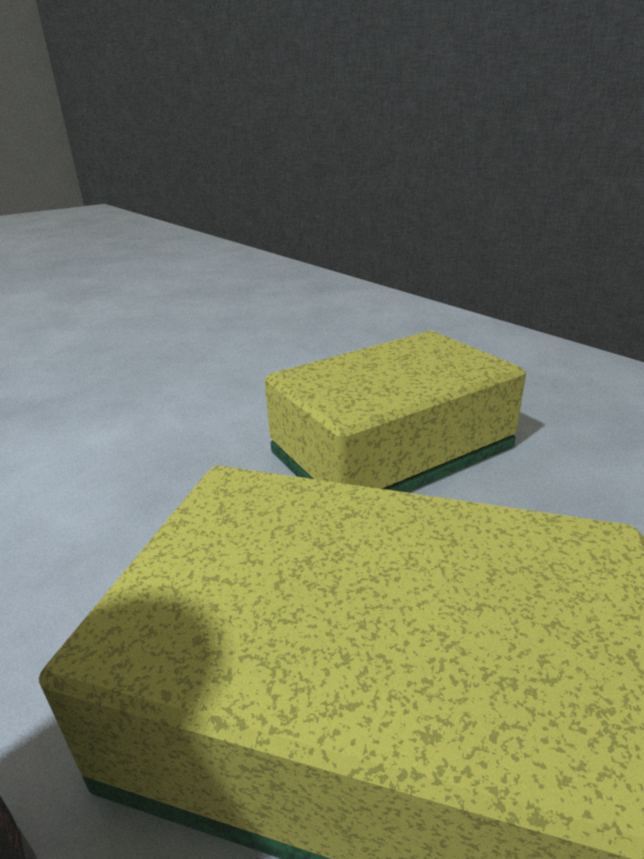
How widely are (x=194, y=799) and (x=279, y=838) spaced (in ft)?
0.057

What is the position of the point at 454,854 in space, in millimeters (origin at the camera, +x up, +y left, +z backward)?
(-68, -21, -87)

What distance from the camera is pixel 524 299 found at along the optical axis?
2223mm

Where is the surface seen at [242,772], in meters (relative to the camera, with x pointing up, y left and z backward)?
(-0.059, 0.014, -0.094)

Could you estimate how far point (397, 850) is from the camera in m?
0.092

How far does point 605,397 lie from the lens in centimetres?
27.2

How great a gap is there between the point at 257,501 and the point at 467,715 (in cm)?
7.3

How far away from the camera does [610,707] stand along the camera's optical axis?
0.091 meters

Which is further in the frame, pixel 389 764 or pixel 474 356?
pixel 474 356

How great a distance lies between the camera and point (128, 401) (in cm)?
28.6

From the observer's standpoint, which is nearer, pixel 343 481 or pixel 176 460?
pixel 343 481

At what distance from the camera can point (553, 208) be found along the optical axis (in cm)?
203.0

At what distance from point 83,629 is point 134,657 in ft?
0.046

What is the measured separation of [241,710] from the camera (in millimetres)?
93

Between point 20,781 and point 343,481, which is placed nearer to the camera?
point 20,781

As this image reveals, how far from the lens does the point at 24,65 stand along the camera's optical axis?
2581mm
